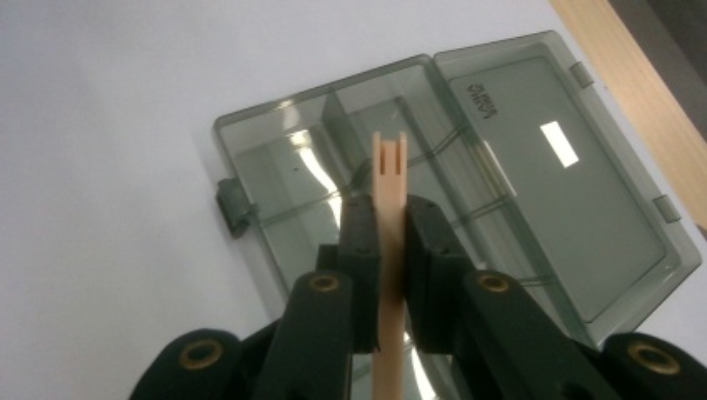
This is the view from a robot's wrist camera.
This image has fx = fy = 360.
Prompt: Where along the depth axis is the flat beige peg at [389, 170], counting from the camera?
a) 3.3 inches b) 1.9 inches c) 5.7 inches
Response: a

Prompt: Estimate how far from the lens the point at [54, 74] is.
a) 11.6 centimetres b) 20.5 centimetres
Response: b

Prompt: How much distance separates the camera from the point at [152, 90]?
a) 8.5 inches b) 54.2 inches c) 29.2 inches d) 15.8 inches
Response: a

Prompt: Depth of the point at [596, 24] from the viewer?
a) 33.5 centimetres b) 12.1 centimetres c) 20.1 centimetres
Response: a

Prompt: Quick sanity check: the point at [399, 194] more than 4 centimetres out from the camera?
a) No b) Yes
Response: b

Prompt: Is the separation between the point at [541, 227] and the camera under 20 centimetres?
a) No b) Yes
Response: a

